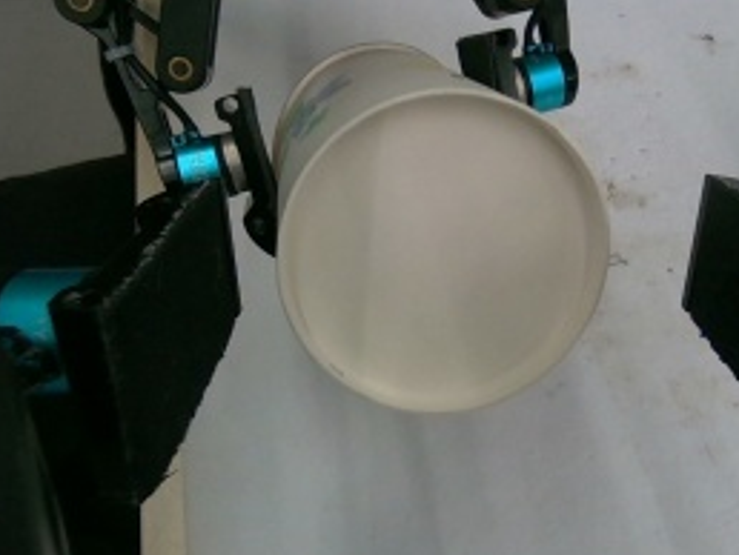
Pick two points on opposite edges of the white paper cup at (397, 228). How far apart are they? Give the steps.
True size ≈ 4.5 cm
Edge pixels: (282, 228), (605, 228)
Size in pixels = 605 - 282 = 323 px
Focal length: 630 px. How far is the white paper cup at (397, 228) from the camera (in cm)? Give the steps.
Distance from the camera = focal length * true size / size in pixels = 630 * 4.5 / 323 = 8.8 cm
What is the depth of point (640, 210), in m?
0.250
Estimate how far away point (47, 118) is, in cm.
104.5
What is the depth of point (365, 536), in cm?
18.4
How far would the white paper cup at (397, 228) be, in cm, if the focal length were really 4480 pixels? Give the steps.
Distance from the camera = focal length * true size / size in pixels = 4480 * 4.5 / 323 = 62.4 cm
